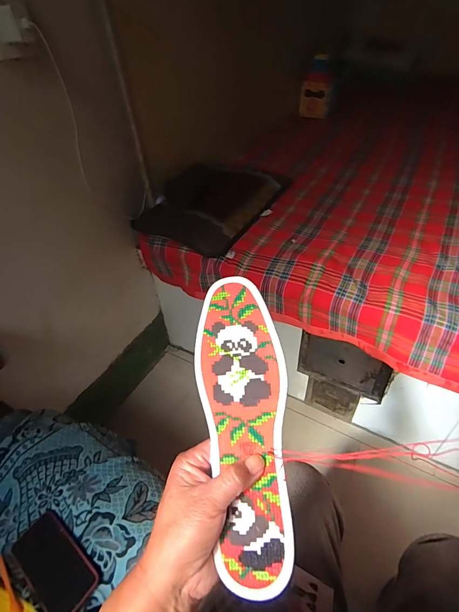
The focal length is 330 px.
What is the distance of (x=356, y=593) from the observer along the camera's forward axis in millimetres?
797

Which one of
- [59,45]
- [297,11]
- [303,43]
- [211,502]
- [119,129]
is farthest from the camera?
[303,43]

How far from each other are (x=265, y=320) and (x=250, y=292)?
0.030 metres

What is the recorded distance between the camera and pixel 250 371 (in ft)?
0.927

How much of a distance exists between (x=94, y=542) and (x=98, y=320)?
0.633 meters

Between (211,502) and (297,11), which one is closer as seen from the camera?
(211,502)

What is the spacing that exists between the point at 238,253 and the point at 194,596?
798mm

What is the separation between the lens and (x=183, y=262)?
1.007 meters

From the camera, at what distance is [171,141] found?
105.0 centimetres

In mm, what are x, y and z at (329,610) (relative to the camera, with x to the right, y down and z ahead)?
(128, 390, 421)

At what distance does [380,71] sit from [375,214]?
1860mm

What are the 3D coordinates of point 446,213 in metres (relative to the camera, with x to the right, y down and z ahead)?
(0.692, -0.293, 1.047)

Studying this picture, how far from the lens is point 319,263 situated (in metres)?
0.870

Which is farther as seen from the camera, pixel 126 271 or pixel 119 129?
pixel 126 271

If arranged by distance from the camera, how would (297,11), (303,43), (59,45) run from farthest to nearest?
1. (303,43)
2. (297,11)
3. (59,45)

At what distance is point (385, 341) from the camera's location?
2.591 ft

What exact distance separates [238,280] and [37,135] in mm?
689

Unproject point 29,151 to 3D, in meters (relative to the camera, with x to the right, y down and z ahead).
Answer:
(-0.436, -0.336, 0.717)

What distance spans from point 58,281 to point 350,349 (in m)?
0.820

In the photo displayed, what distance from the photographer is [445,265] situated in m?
0.859

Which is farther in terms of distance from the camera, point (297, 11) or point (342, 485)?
point (297, 11)

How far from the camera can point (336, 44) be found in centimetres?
223.2

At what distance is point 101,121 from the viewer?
83.4 cm
